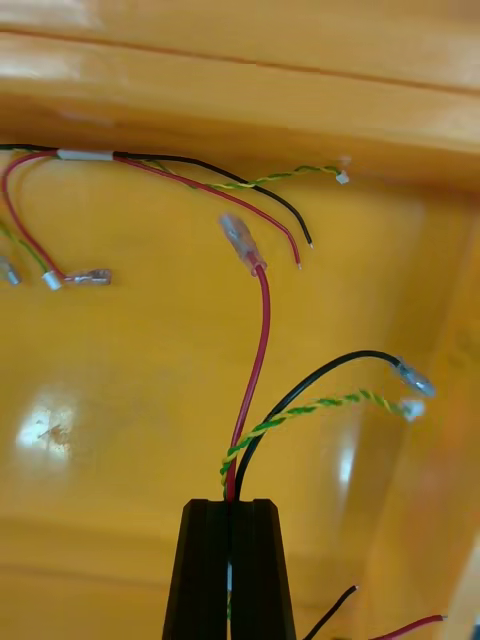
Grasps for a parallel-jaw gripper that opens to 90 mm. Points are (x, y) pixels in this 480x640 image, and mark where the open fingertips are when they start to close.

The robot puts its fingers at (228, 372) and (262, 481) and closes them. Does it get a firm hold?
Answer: Yes

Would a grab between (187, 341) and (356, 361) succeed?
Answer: No

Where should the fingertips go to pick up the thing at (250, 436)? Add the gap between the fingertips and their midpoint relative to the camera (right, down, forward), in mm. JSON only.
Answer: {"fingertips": [[182, 415], [340, 431]], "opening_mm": 66, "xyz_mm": [12, 43, 162]}

